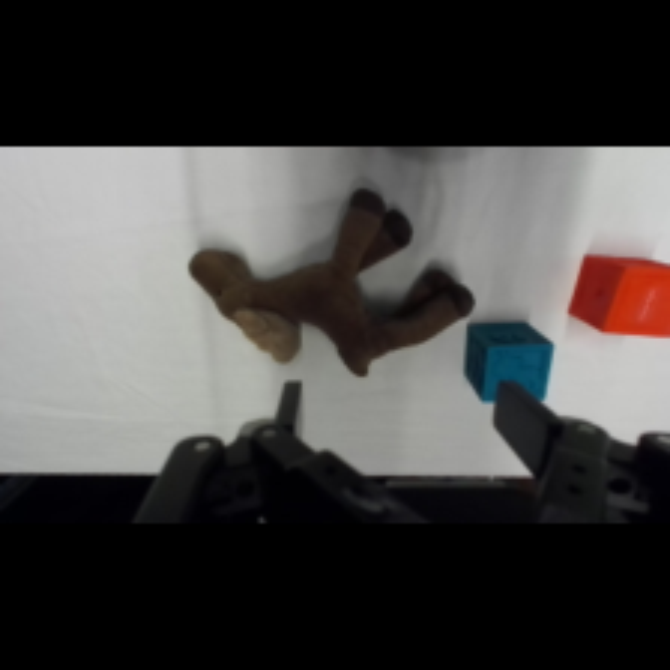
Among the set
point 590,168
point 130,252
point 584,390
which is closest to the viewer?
point 590,168

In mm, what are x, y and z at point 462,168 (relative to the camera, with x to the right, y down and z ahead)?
(106, -144, 304)

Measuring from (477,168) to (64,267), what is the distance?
39.1cm

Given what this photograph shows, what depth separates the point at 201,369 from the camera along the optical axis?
0.39m

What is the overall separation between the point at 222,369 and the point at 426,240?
0.24m

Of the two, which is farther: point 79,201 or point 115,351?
point 115,351

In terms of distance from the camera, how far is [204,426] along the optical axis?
414mm

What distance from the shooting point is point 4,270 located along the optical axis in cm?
35.4

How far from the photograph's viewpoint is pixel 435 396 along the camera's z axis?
1.262 feet

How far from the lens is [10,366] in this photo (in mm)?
394

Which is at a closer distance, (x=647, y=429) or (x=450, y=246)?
(x=450, y=246)

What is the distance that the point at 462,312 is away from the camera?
29.8 centimetres

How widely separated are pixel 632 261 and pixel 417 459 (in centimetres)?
28.1

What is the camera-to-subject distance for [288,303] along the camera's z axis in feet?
0.98

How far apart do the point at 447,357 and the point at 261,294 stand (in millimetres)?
195

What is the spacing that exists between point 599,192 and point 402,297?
18.5cm

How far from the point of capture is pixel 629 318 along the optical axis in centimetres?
29.0

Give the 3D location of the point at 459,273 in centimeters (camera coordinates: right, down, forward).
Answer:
(11.4, -6.1, 33.6)

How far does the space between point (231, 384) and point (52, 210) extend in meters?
0.23

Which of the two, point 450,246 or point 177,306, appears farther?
point 177,306

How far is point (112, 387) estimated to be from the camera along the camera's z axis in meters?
0.40

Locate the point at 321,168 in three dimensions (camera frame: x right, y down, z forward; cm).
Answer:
(-1.3, -14.6, 30.8)

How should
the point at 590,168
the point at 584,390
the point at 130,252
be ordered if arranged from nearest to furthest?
the point at 590,168 → the point at 130,252 → the point at 584,390
